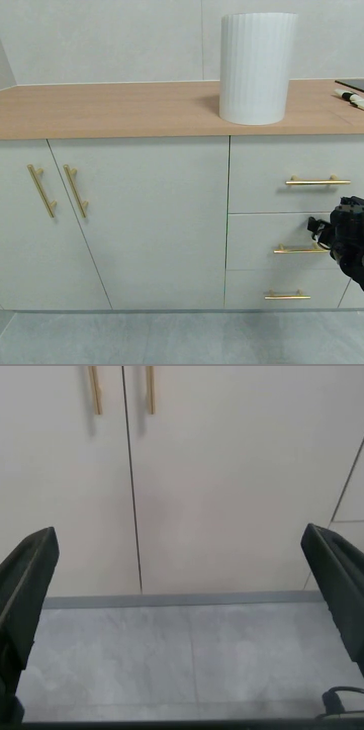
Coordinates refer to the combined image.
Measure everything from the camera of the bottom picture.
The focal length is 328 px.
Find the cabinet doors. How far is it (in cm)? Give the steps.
Pixel: (241, 477)
Edge pixels: (135, 479), (345, 479)
Size in pixels = 345 - 135 = 210 px
Actual size ≈ 41.1 cm
Distance = focal length * actual size / size in pixels = 328 * 41.1 / 210 = 64.2 cm
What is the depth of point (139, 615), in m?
0.935
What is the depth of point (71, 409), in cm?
52.0
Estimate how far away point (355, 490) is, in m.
0.653
